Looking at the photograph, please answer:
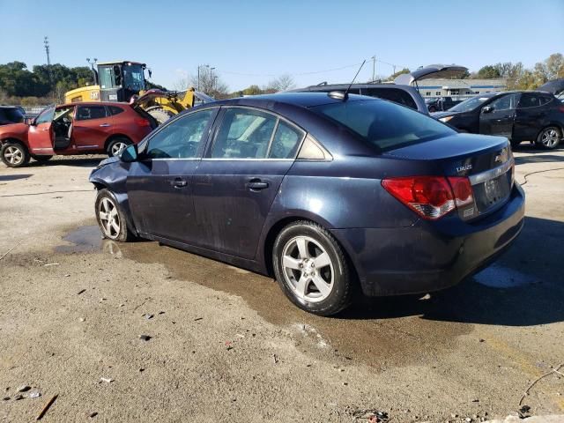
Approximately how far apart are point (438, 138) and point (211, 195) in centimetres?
191

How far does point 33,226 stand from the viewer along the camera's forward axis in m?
6.56

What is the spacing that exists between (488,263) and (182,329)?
2219 millimetres

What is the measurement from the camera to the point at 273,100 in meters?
3.95

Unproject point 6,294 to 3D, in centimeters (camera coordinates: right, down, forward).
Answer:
(-243, 73, 417)

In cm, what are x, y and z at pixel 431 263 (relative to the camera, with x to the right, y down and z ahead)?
(95, 33, 300)

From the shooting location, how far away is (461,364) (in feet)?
9.38

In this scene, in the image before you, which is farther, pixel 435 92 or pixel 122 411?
pixel 435 92

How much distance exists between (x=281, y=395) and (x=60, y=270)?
10.2ft

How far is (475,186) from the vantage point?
125 inches

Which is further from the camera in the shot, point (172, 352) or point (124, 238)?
point (124, 238)

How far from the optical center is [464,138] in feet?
12.3

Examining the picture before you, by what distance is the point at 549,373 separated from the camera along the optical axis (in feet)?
8.95

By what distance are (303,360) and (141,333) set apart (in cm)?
122

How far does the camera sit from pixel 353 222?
3.14m

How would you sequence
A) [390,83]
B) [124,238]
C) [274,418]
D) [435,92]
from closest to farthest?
[274,418]
[124,238]
[390,83]
[435,92]

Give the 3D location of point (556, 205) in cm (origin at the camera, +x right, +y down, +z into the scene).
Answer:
(385, -8, 664)

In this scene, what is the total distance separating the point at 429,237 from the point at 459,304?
40.0 inches

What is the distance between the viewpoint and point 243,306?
12.5 ft

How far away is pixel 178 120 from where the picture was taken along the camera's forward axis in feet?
15.6

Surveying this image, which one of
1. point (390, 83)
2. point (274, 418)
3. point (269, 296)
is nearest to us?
point (274, 418)

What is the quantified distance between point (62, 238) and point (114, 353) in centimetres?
337

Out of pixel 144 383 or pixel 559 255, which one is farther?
pixel 559 255
